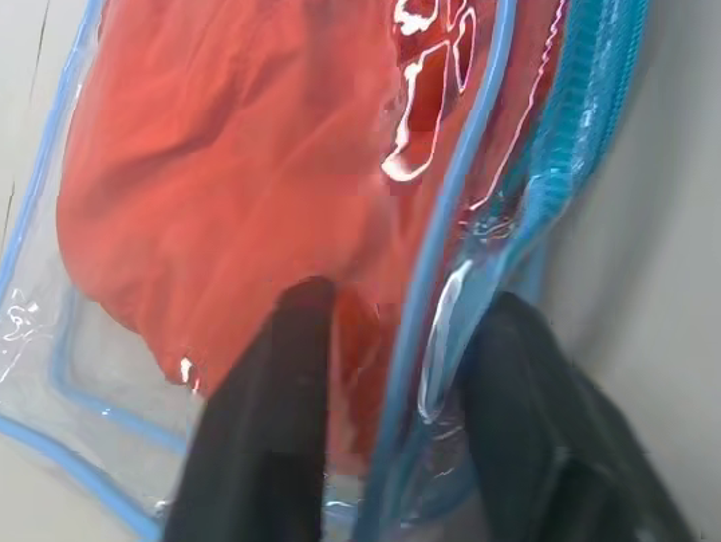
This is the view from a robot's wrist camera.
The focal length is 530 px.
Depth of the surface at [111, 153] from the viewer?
5.4 inches.
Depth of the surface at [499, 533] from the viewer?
2.8 inches.
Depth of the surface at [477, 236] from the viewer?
3.3 inches.
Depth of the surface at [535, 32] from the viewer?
3.5 inches.
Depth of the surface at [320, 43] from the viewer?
4.8 inches.
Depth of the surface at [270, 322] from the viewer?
3.0 inches.
